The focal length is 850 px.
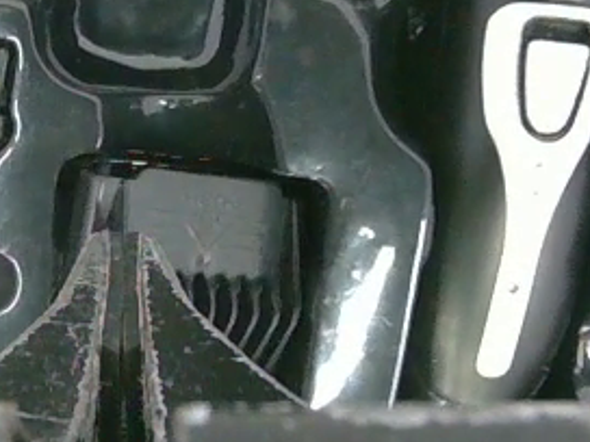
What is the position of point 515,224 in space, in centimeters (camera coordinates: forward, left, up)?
(17.6, -4.2, 0.0)

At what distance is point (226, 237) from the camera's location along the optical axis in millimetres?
175

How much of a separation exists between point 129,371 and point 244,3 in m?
0.101

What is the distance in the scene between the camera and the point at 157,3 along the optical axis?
18.6cm

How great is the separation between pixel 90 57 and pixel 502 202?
9.0 centimetres

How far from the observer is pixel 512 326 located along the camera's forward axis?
18.4cm

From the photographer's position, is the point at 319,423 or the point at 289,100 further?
the point at 289,100

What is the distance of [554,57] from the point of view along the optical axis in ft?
0.555

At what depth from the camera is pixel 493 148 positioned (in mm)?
172

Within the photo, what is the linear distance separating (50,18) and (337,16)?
0.058 meters

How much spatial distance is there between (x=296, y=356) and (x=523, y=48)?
0.074 metres

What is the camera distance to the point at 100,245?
138 millimetres

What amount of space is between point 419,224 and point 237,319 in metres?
0.041

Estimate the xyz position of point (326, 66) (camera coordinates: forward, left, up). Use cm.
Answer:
(16.1, -0.6, 2.9)

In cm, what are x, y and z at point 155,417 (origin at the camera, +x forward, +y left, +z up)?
(7.5, 1.2, -1.7)

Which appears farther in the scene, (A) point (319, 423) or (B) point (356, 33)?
(B) point (356, 33)

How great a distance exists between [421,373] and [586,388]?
0.037 meters

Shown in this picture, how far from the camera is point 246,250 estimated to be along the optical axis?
176mm

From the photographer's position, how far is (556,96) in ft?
0.559

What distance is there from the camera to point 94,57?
18.3cm
